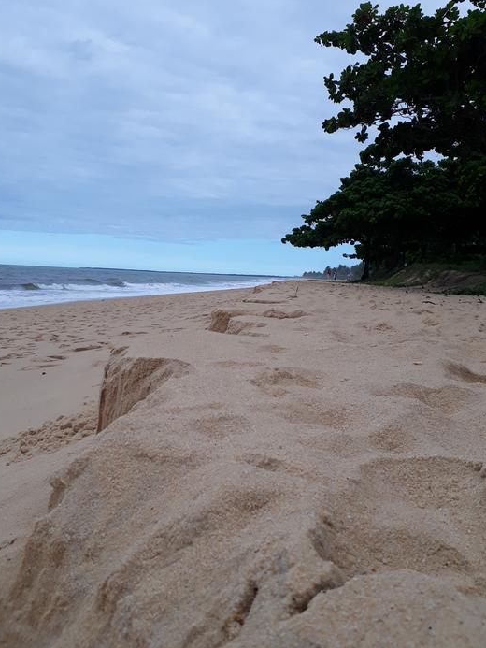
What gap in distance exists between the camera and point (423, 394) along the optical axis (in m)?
1.90

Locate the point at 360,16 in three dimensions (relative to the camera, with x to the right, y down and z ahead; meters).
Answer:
(2.20, -5.77, 9.19)

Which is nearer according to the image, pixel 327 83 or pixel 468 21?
pixel 468 21

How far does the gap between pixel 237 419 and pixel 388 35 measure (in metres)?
10.2

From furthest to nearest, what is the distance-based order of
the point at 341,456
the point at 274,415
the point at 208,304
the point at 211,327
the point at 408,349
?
the point at 208,304 > the point at 211,327 > the point at 408,349 > the point at 274,415 > the point at 341,456

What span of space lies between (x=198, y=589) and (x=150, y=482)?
0.37 metres

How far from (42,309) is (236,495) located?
1081 centimetres

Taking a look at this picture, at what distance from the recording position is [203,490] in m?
1.09

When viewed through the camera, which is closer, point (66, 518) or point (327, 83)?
point (66, 518)

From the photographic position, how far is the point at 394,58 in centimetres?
939

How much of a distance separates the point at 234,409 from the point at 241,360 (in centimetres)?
66

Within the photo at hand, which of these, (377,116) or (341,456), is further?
(377,116)

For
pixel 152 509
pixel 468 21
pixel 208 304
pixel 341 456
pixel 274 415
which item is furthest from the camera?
pixel 208 304

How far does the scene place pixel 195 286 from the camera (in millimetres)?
31488

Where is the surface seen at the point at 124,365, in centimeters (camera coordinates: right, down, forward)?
(-56, 19, 233)

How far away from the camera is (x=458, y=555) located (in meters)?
0.93

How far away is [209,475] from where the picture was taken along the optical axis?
1150 millimetres

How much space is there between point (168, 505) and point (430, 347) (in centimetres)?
209

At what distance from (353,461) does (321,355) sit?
1189mm

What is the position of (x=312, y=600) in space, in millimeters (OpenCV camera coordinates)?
(105, 417, 755)

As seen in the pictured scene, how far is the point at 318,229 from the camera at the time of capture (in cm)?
1710

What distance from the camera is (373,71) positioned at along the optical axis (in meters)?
9.09

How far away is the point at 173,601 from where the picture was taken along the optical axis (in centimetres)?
85
